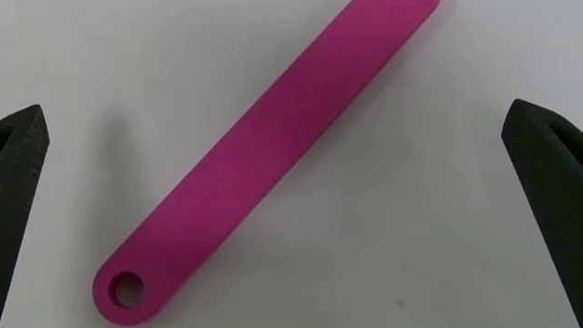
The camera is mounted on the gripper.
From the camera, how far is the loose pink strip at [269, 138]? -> 151 mm
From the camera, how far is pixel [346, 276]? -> 153 mm
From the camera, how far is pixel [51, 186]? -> 156 mm
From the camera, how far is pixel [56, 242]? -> 152 mm
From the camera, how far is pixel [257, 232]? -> 155 mm
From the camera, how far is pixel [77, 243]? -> 152 mm
